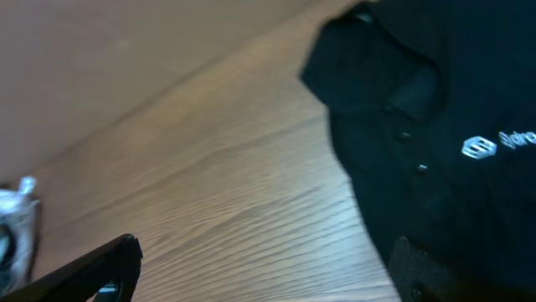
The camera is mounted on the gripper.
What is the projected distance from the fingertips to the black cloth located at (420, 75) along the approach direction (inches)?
Roughly 9.1 inches

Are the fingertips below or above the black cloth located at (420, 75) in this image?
Below

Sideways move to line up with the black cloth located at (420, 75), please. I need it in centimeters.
16.6 centimeters to the right

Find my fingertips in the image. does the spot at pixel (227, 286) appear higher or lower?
Lower

